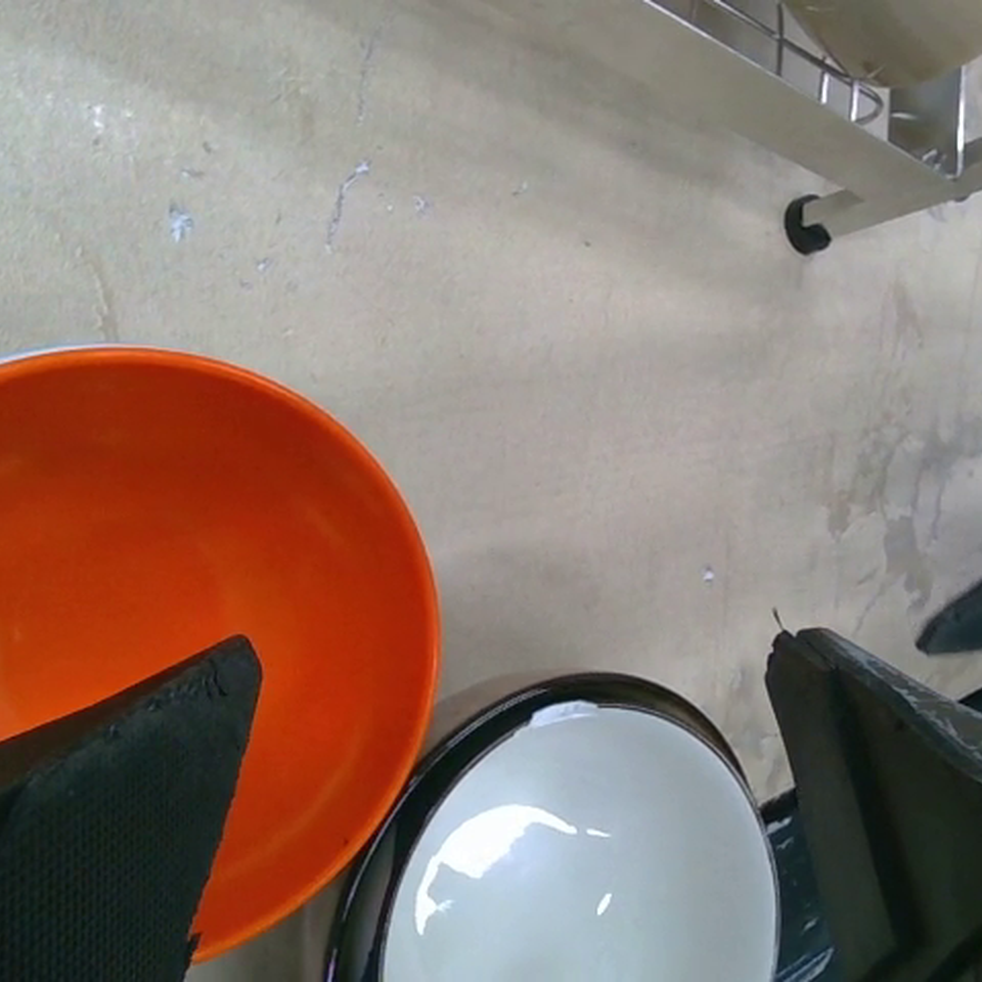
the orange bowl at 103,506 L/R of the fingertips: left
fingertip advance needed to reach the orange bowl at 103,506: 3.5 cm
